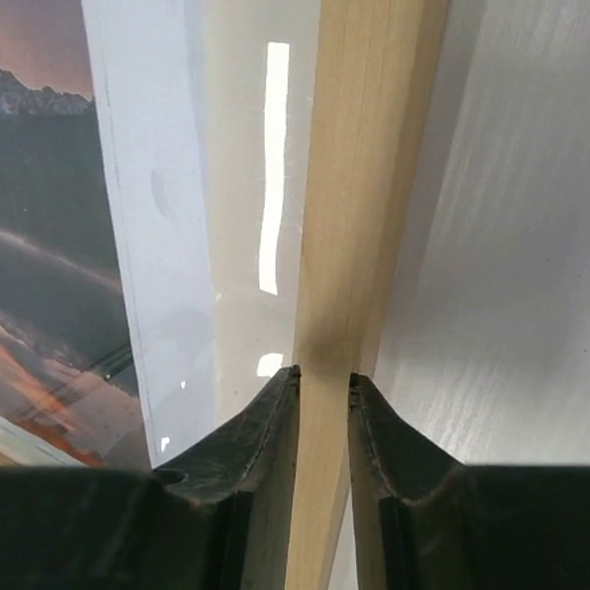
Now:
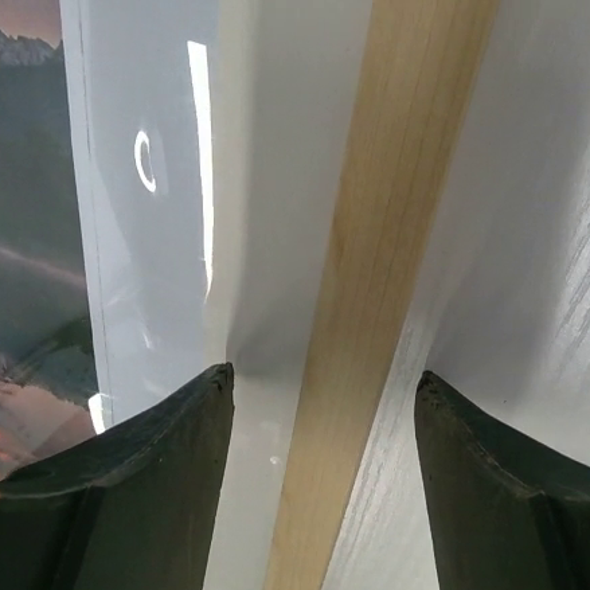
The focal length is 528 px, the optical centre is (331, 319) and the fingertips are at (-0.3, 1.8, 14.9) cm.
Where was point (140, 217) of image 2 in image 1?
[158, 237]
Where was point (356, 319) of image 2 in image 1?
[330, 331]
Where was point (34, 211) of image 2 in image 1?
[82, 230]
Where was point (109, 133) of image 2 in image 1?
[132, 170]
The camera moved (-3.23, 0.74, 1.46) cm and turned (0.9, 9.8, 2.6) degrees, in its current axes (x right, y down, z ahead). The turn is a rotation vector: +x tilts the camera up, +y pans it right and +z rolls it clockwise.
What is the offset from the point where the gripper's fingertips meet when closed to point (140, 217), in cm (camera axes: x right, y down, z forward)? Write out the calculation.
Match in image 1: (158, 237)
Lens distortion: small
Corrected for the turn = (158, 237) rotated by (-0.9, -9.8, -2.6) degrees = (48, 250)
Disparity in x = 48 - 140 = -92 px
Pixels from centre = 48 - 331 = -283 px
Depth = (focal length · move right - pixels from centre · move ahead) / disparity = (528 · (-3.23) - (-283) · 1.46) / (-92) = (-1705.44 - (-413.18)) / (-92) = -1292.26 / (-92) = 14.0 cm
Right of the camera = (x - centre x) · depth / focal length = (140 - 331) · 14.0 / 528 = -5.1 cm
Down from the camera = (y - centre y) · depth / focal length = (217 - 319) · 14.0 / 528 = -2.7 cm
Offset = (right, down, depth) - fingertips = (-5.1, -2.7, 14.0) - (-0.3, 1.8, 14.9) = (-4.8, -4.5, -0.9) cm
Between the fingers? no
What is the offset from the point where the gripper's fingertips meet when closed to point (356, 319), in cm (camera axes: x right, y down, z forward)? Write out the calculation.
Match in image 1: (330, 331)
Lens distortion: small
Corrected for the turn = (330, 331) rotated by (-0.9, -9.8, -2.6) degrees = (240, 342)
Disparity in x = 240 - 356 = -116 px
Pixels from centre = 240 - 331 = -91 px
Depth = (focal length · move right - pixels from centre · move ahead) / disparity = (528 · (-3.23) - (-91) · 1.46) / (-116) = (-1705.44 - (-132.86)) / (-116) = -1572.58 / (-116) = 13.6 cm
Right of the camera = (x - centre x) · depth / focal length = (356 - 331) · 13.6 / 528 = 0.6 cm
Down from the camera = (y - centre y) · depth / focal length = (319 - 319) · 13.6 / 528 = 0.0 cm
Offset = (right, down, depth) - fingertips = (0.6, 0.0, 13.6) - (-0.3, 1.8, 14.9) = (0.9, -1.8, -1.3) cm
Between the fingers? no
